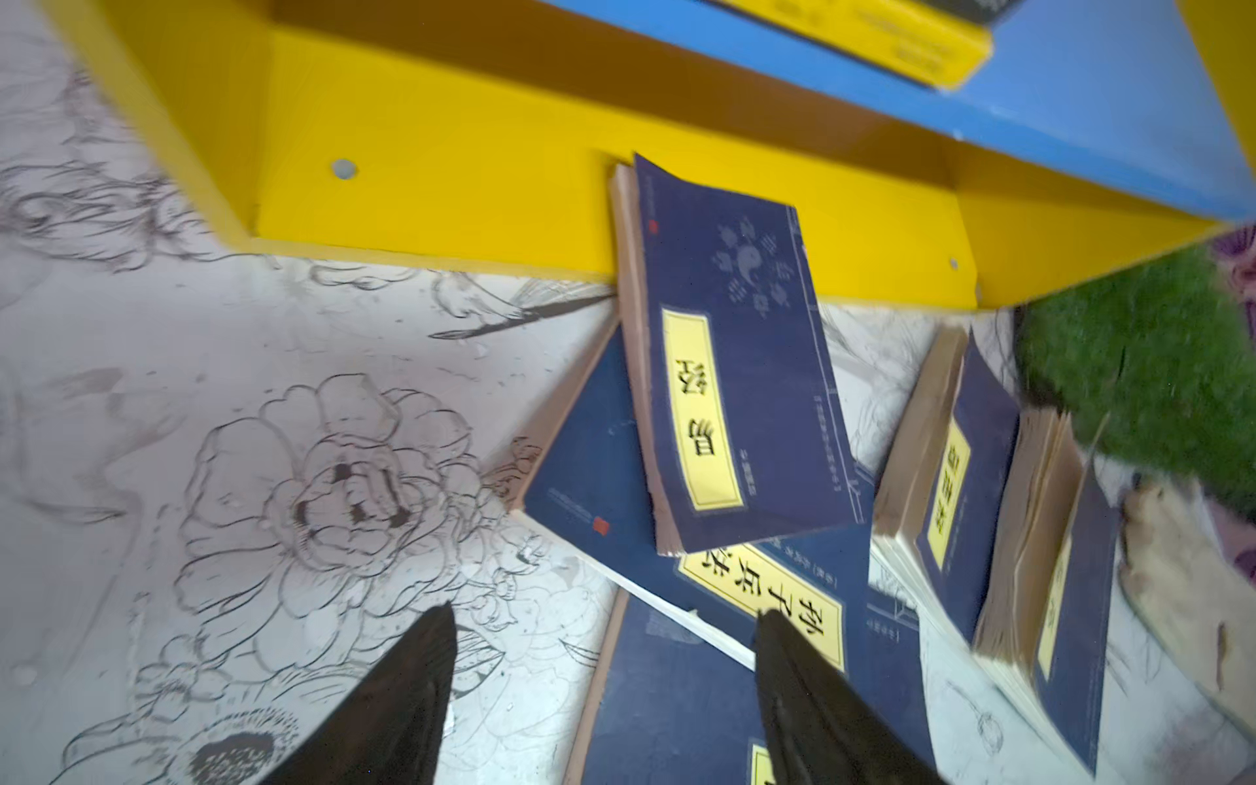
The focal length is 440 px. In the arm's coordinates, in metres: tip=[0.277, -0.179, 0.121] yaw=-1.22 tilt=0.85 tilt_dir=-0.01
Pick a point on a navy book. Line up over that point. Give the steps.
Navy book: at (734, 390)
Spot straight below the gripper: (515, 583)
Error right in the image ~ 0.102 m
Error up in the image ~ 0.084 m
Image right, in the arm's axes = (cos(yaw), sin(yaw)) = (cos(-1.22), sin(-1.22)) = (0.344, -0.939)
Image up, in the arm's axes = (-sin(yaw), cos(yaw)) = (0.939, 0.344)
Move = error right * image right + error up * image up = 0.102 * (0.344, -0.939) + 0.084 * (0.939, 0.344) = (0.114, -0.067) m
New position = tip + move = (0.277, -0.179) + (0.114, -0.067) = (0.391, -0.246) m
Length of the move = sqrt(0.114**2 + (-0.067)**2) = 0.132 m
Lined up already (within 0.02 m)? 0.132 >= 0.02, so no
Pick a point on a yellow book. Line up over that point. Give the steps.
Yellow book: at (905, 36)
Spot straight below the gripper: (515, 583)
Error right in the image ~ 0.064 m
Error up in the image ~ 0.133 m
Image right, in the arm's axes = (cos(yaw), sin(yaw)) = (cos(-1.22), sin(-1.22)) = (0.344, -0.939)
Image up, in the arm's axes = (-sin(yaw), cos(yaw)) = (0.939, 0.344)
Move = error right * image right + error up * image up = 0.064 * (0.344, -0.939) + 0.133 * (0.939, 0.344) = (0.147, -0.014) m
New position = tip + move = (0.277, -0.179) + (0.147, -0.014) = (0.424, -0.193) m
Length of the move = sqrt(0.147**2 + (-0.014)**2) = 0.148 m
Lined up already (within 0.02 m)? 0.148 >= 0.02, so no
